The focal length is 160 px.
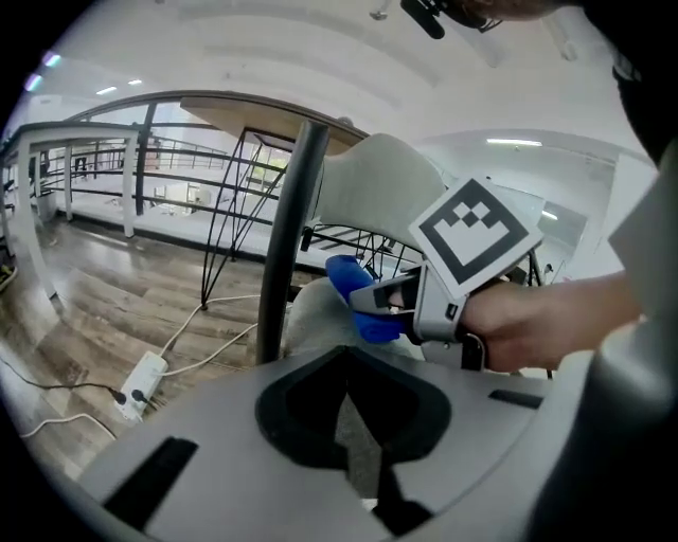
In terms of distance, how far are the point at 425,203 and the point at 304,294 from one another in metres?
0.41

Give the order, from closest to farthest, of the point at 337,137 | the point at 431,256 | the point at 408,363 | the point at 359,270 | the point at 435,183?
the point at 408,363 → the point at 431,256 → the point at 359,270 → the point at 337,137 → the point at 435,183

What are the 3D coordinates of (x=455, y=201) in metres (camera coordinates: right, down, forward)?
(0.075, -0.046, 0.088)

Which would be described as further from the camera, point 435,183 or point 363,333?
point 435,183

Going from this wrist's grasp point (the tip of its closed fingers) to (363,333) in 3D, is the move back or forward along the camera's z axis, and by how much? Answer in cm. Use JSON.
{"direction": "forward", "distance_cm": 5.8}

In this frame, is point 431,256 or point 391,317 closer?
point 431,256

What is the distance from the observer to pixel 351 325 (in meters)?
0.20

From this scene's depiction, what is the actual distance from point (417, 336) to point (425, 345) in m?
0.02

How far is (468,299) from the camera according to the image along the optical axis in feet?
0.28

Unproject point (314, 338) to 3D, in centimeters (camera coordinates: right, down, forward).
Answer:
(-3.1, 7.6, 17.0)

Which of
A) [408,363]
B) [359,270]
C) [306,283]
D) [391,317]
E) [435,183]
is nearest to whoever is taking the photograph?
[408,363]

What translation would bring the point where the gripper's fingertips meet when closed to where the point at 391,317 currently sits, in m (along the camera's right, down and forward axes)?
(0.042, -0.007, 0.043)

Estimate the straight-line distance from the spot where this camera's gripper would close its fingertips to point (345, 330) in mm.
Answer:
86

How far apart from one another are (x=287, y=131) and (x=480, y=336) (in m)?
0.57

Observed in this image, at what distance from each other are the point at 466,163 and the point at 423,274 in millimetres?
4646

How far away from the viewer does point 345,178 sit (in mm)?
288

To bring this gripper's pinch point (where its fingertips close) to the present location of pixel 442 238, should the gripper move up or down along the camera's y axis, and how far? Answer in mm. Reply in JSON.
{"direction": "up", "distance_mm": 74}

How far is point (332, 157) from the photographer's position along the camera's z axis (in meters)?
0.23

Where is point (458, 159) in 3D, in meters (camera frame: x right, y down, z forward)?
(2.763, -2.648, 2.848)

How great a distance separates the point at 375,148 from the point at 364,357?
0.41 m

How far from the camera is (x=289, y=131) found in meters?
0.35

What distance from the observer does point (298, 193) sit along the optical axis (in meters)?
0.09

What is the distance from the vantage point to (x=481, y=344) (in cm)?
8.9

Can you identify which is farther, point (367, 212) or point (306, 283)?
point (306, 283)

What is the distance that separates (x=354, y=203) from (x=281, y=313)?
1.002ft

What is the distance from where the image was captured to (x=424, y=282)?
10.3 cm

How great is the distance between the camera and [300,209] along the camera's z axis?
0.10m
